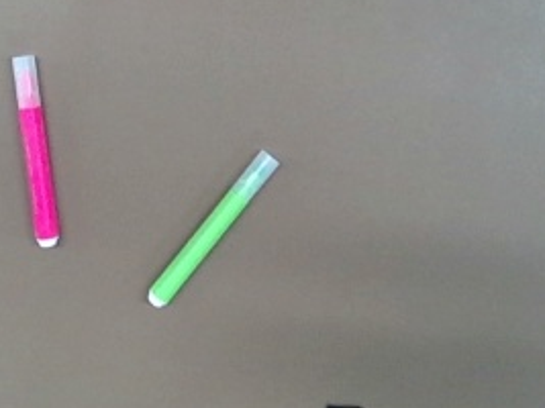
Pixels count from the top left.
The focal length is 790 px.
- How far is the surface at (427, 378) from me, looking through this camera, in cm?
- 60.5 centimeters
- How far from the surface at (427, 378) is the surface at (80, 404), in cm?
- 25.2 centimeters
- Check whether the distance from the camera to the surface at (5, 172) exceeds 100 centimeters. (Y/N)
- N
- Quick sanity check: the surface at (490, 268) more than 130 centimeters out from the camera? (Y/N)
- N
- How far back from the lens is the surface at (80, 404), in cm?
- 57.2 centimeters
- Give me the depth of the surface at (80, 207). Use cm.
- 54.3 centimeters
